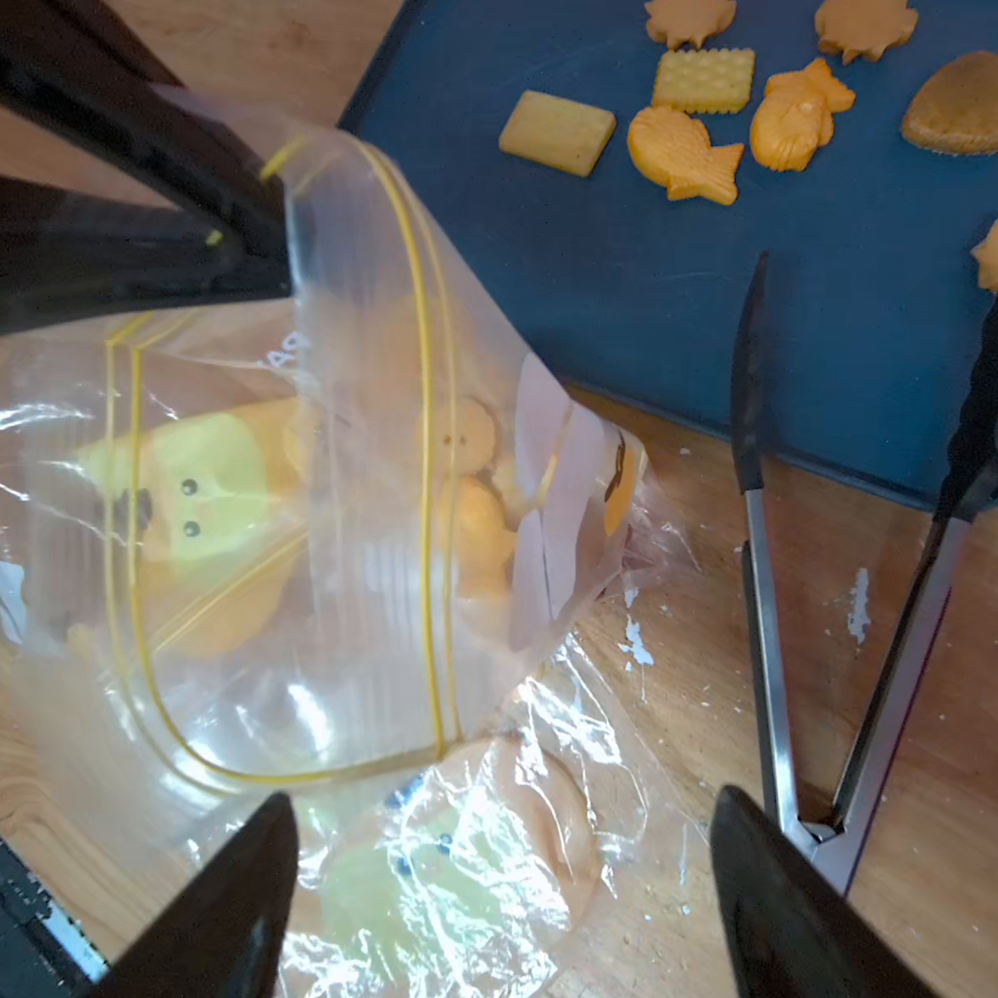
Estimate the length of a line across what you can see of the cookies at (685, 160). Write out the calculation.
Actual size ≈ 5.8 cm
Opposite edges: (627, 133), (735, 184)
Size in the image = √((735 − 627)² + (184 − 133)²) = 119 px
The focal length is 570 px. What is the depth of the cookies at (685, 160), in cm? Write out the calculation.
Distance = focal length × actual size ÷ size in the image = 570 × 5.8 ÷ 119 = 27.8 cm
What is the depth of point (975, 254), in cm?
24.2
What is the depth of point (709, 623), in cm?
24.4
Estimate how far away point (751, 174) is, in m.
0.285
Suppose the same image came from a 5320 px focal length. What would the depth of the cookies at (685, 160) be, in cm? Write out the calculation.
Distance = focal length × actual size ÷ size in the image = 5320 × 5.8 ÷ 119 = 259.3 cm
